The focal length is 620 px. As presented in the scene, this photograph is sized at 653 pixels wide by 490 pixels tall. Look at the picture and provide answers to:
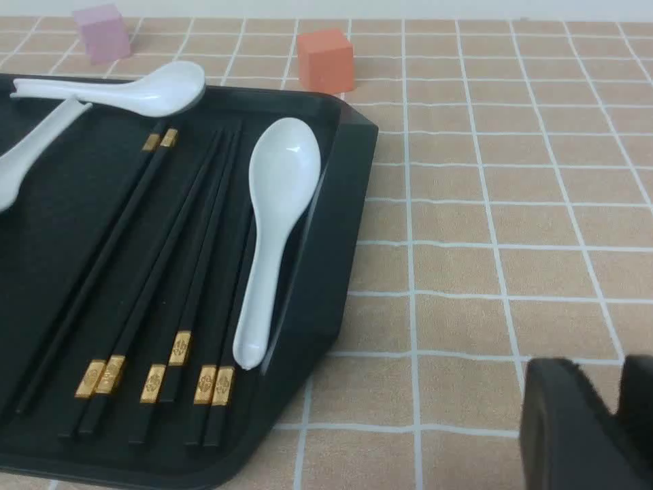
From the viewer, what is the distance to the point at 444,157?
38.8cm

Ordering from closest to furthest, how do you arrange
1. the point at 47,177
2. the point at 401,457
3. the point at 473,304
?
the point at 401,457, the point at 473,304, the point at 47,177

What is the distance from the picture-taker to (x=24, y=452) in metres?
0.242

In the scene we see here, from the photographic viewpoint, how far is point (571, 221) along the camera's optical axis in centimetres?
34.1

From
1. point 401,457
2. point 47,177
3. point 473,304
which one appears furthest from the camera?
point 47,177

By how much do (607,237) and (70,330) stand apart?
0.276 m

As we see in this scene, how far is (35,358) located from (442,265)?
0.196 metres

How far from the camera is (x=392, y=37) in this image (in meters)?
0.517

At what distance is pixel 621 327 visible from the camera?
0.934 feet

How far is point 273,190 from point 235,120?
101mm

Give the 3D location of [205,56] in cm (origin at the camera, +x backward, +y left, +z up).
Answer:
(-49.3, 9.6, 14.9)

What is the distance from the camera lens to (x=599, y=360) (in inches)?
10.68

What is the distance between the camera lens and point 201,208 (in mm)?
347

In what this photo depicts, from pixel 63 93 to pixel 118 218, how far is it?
0.134 metres

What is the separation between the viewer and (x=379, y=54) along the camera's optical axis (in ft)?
1.622

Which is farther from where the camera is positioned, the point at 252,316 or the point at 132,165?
the point at 132,165

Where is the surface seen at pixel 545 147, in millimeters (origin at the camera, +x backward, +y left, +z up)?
(-394, -140, 63)

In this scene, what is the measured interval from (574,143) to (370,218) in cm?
15.4

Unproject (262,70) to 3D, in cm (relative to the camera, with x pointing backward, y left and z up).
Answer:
(-47.5, 4.9, 13.4)

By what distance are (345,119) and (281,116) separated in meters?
0.061

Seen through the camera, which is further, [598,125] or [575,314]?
[598,125]

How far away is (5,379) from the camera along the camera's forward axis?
0.267 meters
